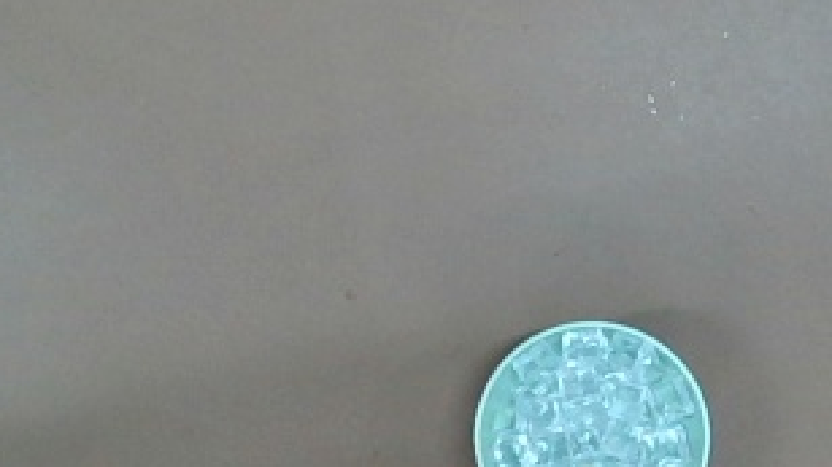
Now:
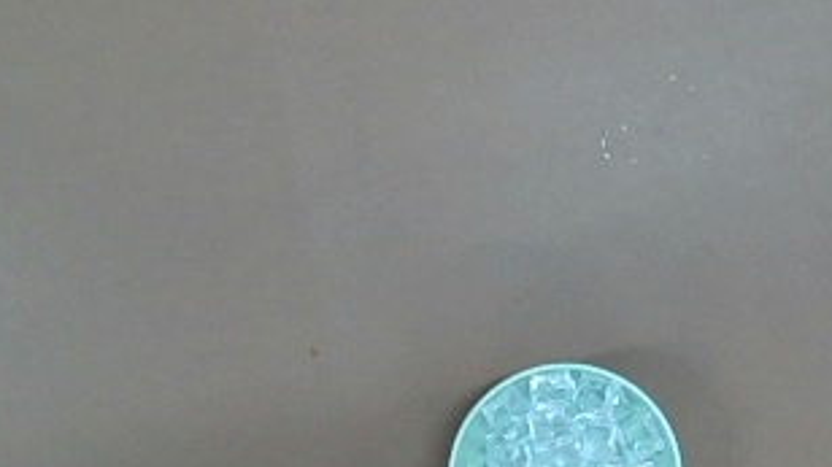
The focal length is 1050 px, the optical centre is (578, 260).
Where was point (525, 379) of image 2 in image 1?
[557, 334]
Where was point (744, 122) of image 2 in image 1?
[797, 84]
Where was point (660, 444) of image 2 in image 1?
[690, 408]
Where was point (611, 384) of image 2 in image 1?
[644, 345]
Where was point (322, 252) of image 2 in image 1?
[362, 196]
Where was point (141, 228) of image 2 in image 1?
[185, 162]
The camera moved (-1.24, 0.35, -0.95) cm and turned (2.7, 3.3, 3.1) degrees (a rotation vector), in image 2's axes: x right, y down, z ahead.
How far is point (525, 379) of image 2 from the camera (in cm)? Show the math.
Same point in image 1: (557, 334)
Lens distortion: small
With the camera's turn undone = (557, 334) rotated by (-2.7, -3.3, -3.1) degrees = (502, 387)
Shift in x = 502 - 525 = -23 px
Pixels from centre = 502 - 578 = -76 px
Depth = (focal length * move right - pixels from centre * move ahead) / shift = (1050 * (-1.24) - (-76) * (-0.95)) / (-23) = (-1302 - 72.2) / (-23) = -1374.2 / (-23) = 59.7 cm
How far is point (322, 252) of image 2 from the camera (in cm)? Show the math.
Same point in image 1: (362, 196)
Lens distortion: small
With the camera's turn undone = (362, 196) rotated by (-2.7, -3.3, -3.1) degrees = (297, 259)
Shift in x = 297 - 322 = -25 px
Pixels from centre = 297 - 578 = -281 px
Depth = (focal length * move right - pixels from centre * move ahead) / shift = (1050 * (-1.24) - (-281) * (-0.95)) / (-25) = (-1302 - 266.95) / (-25) = -1568.95 / (-25) = 62.8 cm
